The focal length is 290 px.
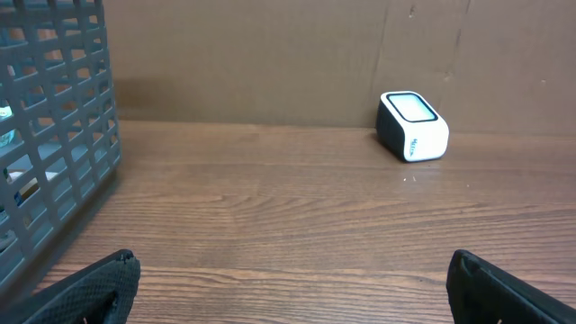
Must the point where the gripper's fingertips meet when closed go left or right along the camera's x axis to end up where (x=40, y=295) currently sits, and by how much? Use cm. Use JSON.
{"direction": "left", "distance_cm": 5.4}

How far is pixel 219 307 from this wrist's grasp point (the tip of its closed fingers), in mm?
204

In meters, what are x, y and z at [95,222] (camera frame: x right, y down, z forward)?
(-0.233, 0.072, 0.349)

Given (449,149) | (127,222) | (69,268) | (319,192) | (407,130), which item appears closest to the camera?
(69,268)

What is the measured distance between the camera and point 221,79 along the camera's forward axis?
58.4 cm

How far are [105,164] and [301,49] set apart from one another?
383 mm

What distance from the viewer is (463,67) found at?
1.856ft

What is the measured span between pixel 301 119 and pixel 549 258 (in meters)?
0.45

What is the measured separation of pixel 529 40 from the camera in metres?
0.54

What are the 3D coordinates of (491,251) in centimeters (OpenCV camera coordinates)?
(23.3, 10.2, 33.3)

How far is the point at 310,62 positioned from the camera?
565mm

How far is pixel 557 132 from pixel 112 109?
85.5cm

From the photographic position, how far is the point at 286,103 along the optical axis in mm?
606

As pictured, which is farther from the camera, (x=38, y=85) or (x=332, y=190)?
(x=332, y=190)

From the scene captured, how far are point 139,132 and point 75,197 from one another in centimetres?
27.0

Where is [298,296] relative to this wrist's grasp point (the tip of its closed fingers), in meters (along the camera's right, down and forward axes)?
(0.010, 0.093, 0.181)

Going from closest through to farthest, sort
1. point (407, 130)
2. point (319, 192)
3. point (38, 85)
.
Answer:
point (38, 85)
point (319, 192)
point (407, 130)

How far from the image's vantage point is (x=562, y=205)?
0.41 metres

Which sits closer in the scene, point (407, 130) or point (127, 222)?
point (127, 222)

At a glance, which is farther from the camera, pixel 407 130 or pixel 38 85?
pixel 407 130

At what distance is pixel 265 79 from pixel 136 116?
0.963ft

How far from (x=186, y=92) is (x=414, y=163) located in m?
0.46

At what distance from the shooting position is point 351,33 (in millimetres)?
537

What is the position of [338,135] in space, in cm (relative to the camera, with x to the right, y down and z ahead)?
(9.9, -5.5, 58.8)

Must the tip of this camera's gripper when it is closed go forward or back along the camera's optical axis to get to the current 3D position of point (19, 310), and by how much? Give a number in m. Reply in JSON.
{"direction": "back", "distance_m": 0.037}

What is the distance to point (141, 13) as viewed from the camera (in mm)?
526

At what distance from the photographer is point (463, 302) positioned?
81mm
